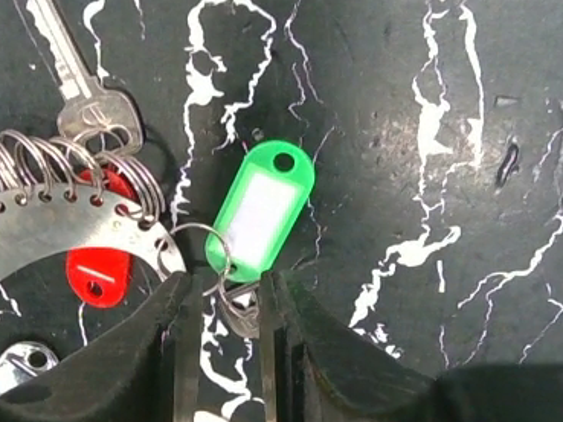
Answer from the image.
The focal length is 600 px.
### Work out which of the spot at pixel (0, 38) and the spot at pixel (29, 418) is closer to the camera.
The spot at pixel (29, 418)

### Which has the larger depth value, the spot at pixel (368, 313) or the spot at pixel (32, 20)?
The spot at pixel (368, 313)

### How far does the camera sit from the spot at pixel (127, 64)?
Around 16.7 cm

